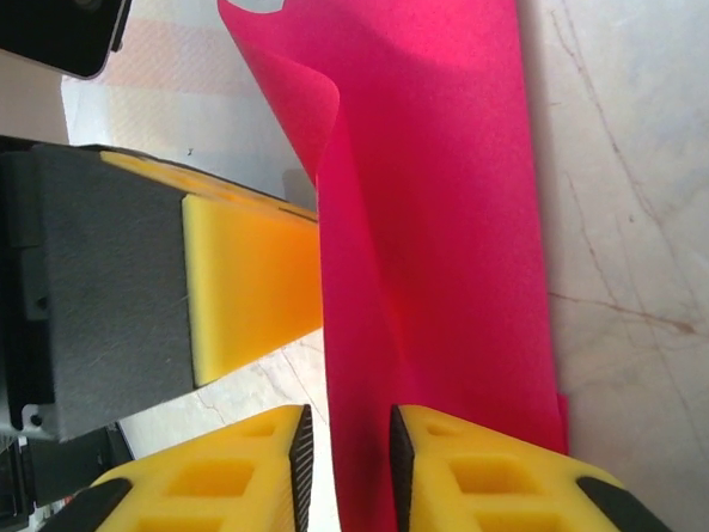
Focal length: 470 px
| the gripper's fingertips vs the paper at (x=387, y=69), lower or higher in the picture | Lower. |
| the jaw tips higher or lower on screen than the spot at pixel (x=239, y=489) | Higher. |
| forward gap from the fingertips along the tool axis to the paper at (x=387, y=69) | 2 inches. |
